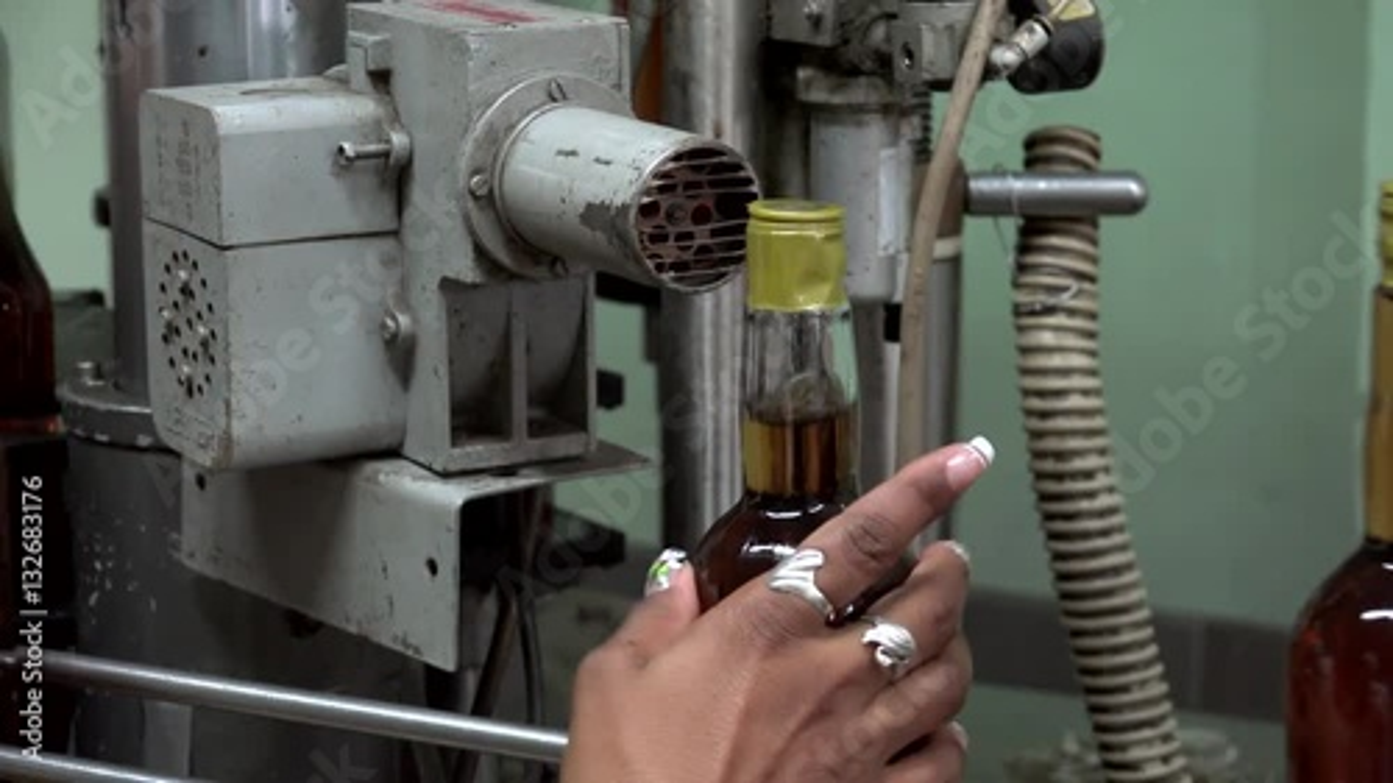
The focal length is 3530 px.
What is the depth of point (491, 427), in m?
1.466
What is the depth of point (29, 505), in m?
1.587
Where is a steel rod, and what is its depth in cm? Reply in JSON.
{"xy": [1054, 193], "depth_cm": 171.9}
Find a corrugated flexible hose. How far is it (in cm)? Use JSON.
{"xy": [1087, 480], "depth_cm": 170.6}
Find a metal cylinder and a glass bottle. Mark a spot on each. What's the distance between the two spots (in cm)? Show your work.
Metal cylinder: pixel (199, 639), depth ≈ 156.7 cm
Glass bottle: pixel (789, 397), depth ≈ 125.3 cm
Gap across the image ≈ 27.6 cm
Depth gap = 156.7 − 125.3 = 31.4 cm
Straight-line distance = √(gap across the image² + depth gap²) = √(27.6² + 31.4²) = 41.8 cm
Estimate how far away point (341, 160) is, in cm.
143.1
